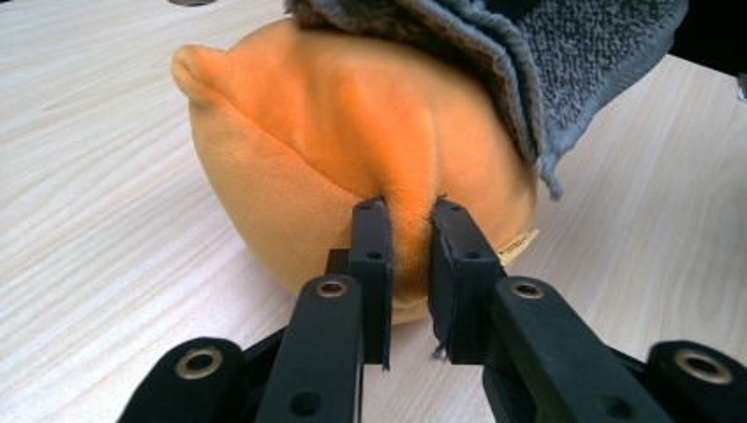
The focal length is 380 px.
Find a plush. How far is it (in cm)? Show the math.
Pixel: (339, 118)
Endpoints: (235, 223), (474, 77)
Apparent span = √((474 − 235)² + (223 − 77)²) = 280 px
Physical span ≈ 8.9 cm
Depth = focal length × physical span ÷ apparent span = 380 × 8.9 ÷ 280 = 12.1 cm
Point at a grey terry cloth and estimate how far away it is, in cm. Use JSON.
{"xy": [559, 53], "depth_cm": 12.4}
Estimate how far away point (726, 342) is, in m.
0.175
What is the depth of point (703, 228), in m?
0.221
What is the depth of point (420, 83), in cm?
11.4
